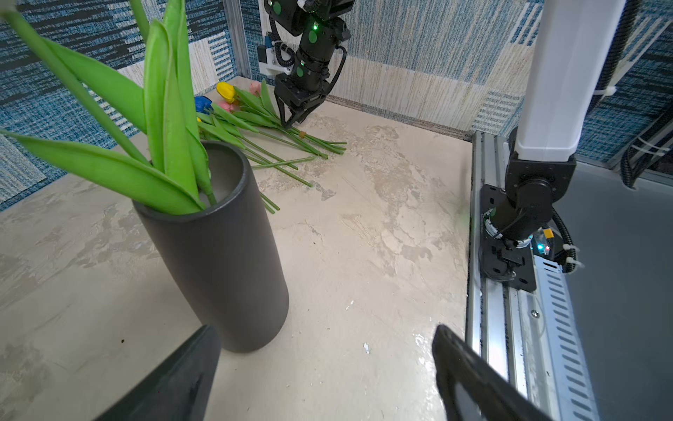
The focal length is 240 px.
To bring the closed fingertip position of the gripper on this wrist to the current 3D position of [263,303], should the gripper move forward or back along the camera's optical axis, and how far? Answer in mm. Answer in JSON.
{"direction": "forward", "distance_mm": 124}

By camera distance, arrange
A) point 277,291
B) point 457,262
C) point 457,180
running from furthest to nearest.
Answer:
point 457,180 → point 457,262 → point 277,291

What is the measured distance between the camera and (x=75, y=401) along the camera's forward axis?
0.240 meters

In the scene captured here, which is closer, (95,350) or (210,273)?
(210,273)

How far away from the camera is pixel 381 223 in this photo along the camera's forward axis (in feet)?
1.331

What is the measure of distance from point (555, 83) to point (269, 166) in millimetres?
429

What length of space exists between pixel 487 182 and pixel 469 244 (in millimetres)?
172

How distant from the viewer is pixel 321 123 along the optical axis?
1.974ft

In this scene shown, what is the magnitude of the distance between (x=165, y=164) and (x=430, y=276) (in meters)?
0.349

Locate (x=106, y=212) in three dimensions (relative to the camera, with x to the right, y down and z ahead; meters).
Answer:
(-0.360, 0.015, 0.392)

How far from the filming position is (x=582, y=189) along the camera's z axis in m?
0.483

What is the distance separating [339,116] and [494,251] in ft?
1.471

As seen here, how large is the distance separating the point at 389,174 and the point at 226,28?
0.643 metres

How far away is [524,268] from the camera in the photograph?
353 millimetres

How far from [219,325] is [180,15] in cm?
21.9

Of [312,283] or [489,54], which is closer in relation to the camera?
[312,283]

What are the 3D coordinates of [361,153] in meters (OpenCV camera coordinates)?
(0.086, -0.105, 0.529)

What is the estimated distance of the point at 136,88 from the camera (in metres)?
0.120

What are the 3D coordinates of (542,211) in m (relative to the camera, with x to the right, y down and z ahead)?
(0.293, 0.010, 0.314)

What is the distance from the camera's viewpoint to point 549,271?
1.177 feet

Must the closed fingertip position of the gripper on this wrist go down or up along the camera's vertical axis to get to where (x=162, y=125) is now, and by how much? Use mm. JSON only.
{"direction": "up", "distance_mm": 90}

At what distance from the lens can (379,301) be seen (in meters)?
0.320

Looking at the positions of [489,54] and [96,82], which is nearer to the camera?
[96,82]

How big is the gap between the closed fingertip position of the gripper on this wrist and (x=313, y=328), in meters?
0.222

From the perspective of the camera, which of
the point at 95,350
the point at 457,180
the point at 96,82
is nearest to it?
the point at 96,82

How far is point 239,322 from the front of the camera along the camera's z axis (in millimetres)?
216

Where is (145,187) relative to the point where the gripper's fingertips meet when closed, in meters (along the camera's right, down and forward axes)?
(-0.091, -0.058, 0.028)
